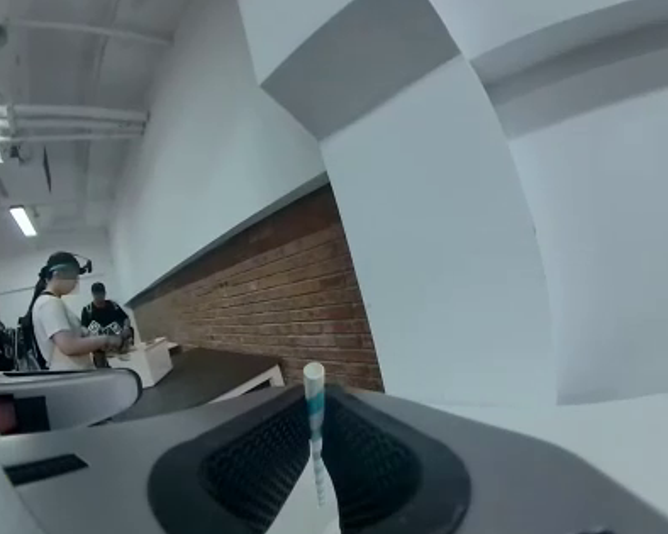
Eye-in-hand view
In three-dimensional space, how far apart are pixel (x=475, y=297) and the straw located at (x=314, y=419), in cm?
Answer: about 47.2 cm
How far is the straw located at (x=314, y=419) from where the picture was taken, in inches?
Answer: about 3.9 in
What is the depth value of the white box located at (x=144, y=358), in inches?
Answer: about 44.3 in
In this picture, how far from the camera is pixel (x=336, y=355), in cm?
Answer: about 100.4 cm
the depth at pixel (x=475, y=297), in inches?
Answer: about 18.7 in
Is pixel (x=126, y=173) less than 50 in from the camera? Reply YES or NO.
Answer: NO
